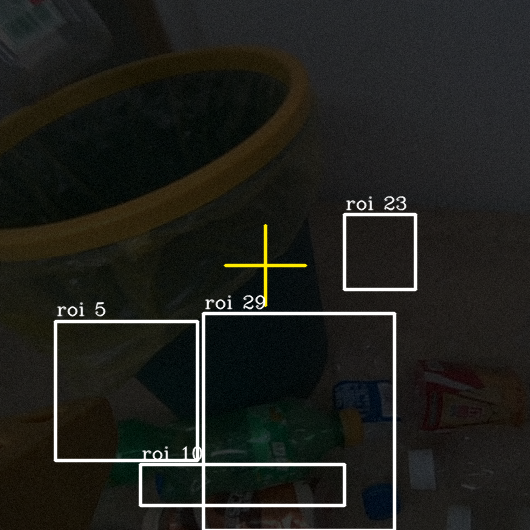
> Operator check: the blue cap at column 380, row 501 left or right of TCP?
right
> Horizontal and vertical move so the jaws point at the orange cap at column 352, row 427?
right by 0.018 metres and down by 0.207 metres
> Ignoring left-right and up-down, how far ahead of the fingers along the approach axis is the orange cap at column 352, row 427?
0.187 metres
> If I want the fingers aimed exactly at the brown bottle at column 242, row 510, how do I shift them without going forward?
left by 0.069 metres and down by 0.251 metres
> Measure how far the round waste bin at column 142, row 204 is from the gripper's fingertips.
0.174 metres
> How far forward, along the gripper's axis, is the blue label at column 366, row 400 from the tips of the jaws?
0.233 metres
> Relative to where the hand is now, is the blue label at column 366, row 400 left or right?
right
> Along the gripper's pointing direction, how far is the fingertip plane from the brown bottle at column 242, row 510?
0.144 metres
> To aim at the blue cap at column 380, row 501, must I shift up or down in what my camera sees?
down
